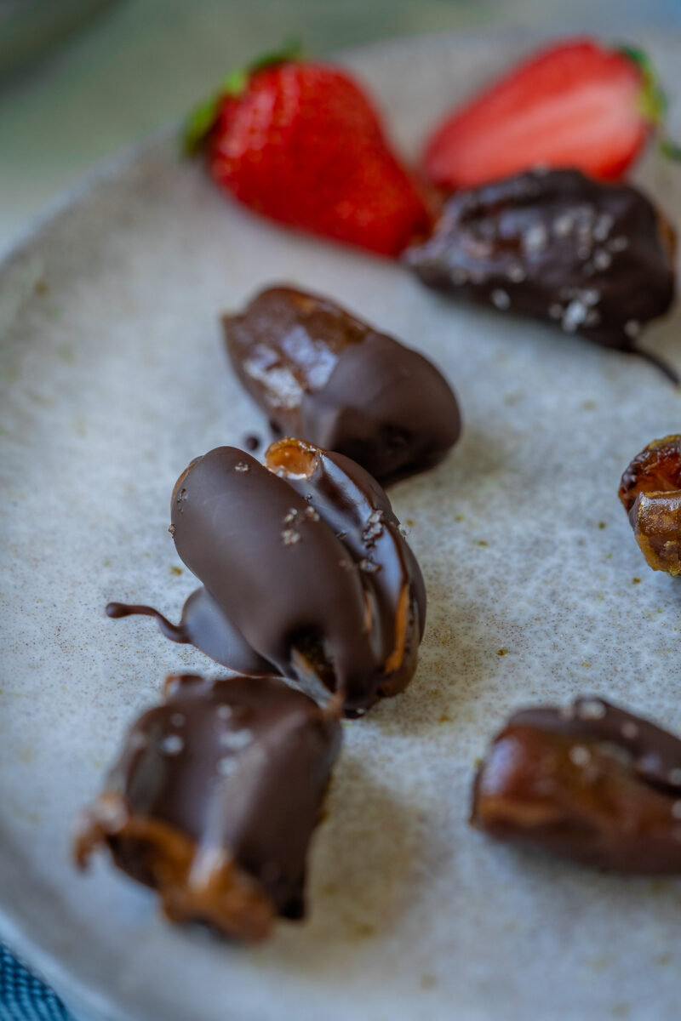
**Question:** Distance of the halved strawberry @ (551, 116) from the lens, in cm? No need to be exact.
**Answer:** 28 centimetres

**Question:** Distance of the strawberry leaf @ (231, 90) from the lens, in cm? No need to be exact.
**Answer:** 27 centimetres

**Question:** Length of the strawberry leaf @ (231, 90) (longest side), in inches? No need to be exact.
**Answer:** 1 inch

